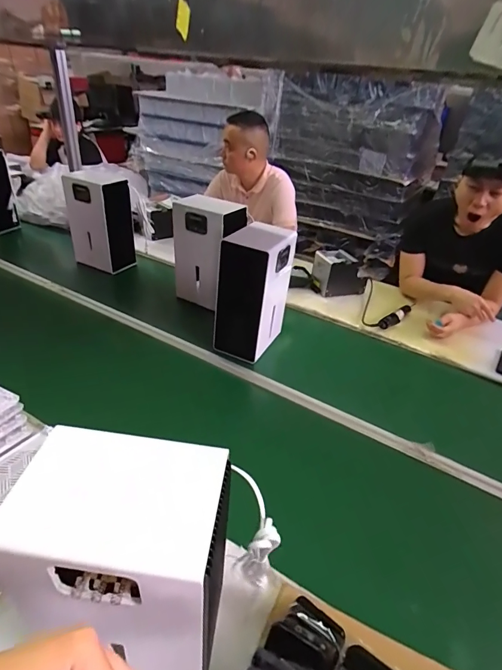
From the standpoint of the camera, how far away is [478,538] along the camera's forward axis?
830mm

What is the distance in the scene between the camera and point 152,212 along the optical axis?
179.9 cm

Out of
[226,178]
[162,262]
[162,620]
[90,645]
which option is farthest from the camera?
[226,178]

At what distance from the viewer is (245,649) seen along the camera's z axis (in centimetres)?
59.4

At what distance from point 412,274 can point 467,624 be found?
1.198 m

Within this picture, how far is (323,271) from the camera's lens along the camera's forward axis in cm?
156.0

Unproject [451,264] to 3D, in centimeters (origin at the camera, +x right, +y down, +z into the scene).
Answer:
(77.0, -27.2, 149.9)

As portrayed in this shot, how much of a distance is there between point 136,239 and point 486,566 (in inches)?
66.94

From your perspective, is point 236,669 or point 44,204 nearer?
point 236,669

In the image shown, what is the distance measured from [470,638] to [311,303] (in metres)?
1.029

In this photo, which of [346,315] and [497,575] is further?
[346,315]

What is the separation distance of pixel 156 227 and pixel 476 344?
144.4 centimetres

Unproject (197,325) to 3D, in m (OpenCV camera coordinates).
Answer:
(-0.200, -0.035, 1.455)

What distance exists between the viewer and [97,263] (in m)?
1.785

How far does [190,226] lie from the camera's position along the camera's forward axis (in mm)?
1281

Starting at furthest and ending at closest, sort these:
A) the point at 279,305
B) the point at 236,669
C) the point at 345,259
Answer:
the point at 345,259 > the point at 279,305 > the point at 236,669

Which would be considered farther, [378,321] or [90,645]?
[378,321]

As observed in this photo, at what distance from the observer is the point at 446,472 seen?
2.914 ft

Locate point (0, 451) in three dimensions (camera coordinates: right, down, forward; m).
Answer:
(-0.495, 0.231, 0.771)

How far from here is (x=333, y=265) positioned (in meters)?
1.478

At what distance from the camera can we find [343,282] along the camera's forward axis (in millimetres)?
1541

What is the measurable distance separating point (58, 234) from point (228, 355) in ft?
4.274

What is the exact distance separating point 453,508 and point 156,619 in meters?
0.739
